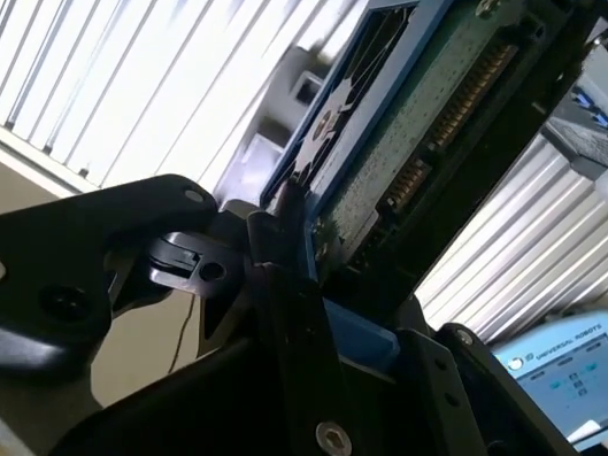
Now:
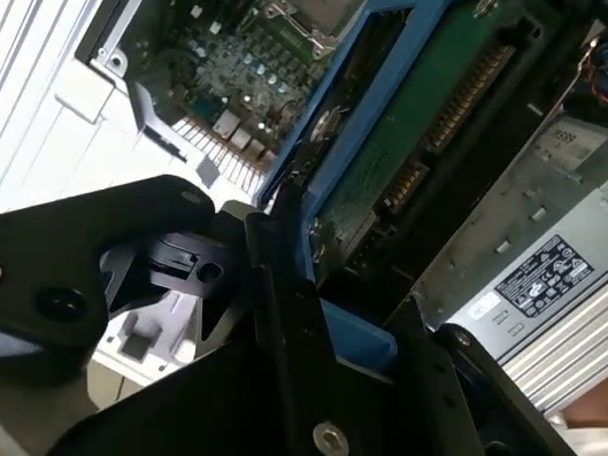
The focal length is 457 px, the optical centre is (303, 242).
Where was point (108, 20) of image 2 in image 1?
out of view
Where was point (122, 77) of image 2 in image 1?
out of view
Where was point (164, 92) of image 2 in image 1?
out of view
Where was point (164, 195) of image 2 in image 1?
on the gripper
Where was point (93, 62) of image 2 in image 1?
out of view
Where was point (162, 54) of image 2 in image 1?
out of view
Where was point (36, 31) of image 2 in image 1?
out of view
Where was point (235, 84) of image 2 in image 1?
out of view
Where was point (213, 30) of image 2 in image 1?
out of view
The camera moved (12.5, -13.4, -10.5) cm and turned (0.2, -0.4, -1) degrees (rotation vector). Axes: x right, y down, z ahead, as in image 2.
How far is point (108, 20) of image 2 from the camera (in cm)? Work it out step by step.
Match in image 1: out of view, so can't triangulate
Depth by eye ≈ 29.2 cm
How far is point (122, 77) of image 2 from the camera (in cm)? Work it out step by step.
Match in image 1: out of view, so can't triangulate
Depth by eye ≈ 30.4 cm
